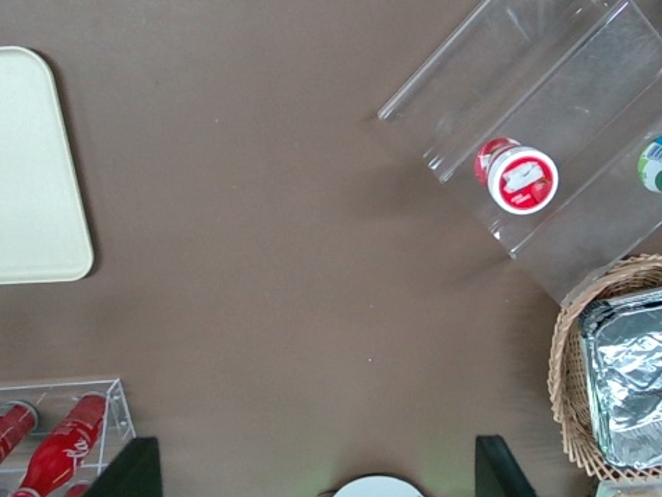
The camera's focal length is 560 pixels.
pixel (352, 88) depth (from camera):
57.9 centimeters
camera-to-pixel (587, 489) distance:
76.0 centimeters
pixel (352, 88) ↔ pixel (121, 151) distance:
25.7 centimeters
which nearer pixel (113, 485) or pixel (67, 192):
pixel (113, 485)
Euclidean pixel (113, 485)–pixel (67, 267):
58.9 centimeters
